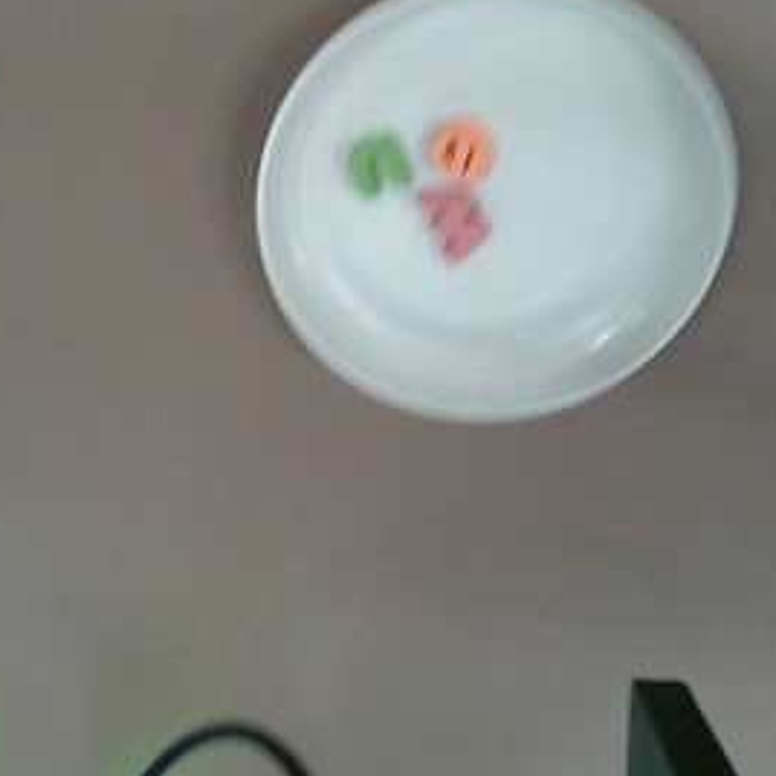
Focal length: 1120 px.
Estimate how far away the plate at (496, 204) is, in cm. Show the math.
Physical size ≈ 19.8 cm
Opposite edges: (259, 195), (734, 195)
Size in pixels = 734 − 259 = 475 px
Distance from the camera = focal length × physical size / size in pixels = 1120 × 19.8 / 475 = 46.7 cm
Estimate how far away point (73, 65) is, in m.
0.462
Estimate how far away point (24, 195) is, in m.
0.488
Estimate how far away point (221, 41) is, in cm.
45.9
